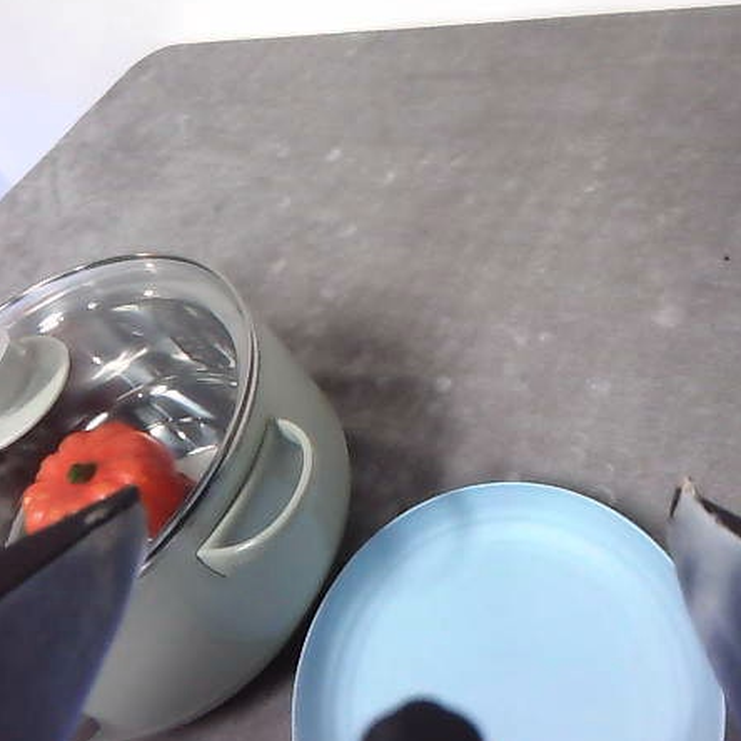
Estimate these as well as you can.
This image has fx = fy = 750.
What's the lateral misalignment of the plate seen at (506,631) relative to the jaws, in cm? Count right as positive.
4.9
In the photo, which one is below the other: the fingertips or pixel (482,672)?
Pixel (482,672)
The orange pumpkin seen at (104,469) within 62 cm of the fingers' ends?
Yes
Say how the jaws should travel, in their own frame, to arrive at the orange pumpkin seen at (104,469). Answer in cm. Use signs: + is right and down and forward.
-16.2, 12.6, 23.8
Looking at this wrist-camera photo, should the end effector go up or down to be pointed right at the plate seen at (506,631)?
down
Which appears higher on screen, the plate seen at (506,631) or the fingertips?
The fingertips
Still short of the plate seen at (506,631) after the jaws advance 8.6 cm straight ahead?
Yes
